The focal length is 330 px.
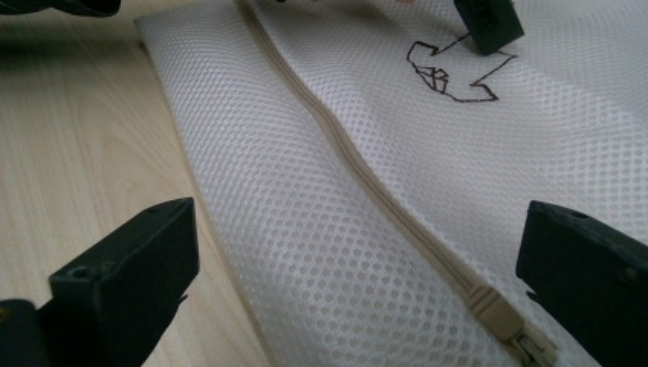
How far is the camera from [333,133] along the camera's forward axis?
0.170m

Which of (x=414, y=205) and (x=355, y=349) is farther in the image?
(x=414, y=205)

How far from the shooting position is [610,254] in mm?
63

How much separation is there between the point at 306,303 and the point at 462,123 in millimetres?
118

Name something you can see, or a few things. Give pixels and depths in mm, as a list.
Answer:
- beige zipper (359, 164): 159 mm
- drawing (450, 72): 192 mm

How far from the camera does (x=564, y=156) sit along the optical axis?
0.513 ft

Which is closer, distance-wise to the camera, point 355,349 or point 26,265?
point 355,349

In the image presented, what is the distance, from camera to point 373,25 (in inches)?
8.68

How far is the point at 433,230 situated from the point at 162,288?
0.103 meters

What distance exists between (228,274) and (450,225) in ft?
0.305

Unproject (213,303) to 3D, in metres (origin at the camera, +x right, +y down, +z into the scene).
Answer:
(-0.042, 0.046, 0.126)

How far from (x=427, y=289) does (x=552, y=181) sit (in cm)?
8.1

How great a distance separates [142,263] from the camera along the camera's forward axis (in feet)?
0.211

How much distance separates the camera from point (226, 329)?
4.74 inches

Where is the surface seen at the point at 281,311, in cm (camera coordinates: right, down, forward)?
(-1.5, 4.7, 12.3)

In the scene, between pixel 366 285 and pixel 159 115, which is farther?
pixel 159 115

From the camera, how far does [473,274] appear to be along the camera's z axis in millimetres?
120

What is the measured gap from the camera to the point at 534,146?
0.161m
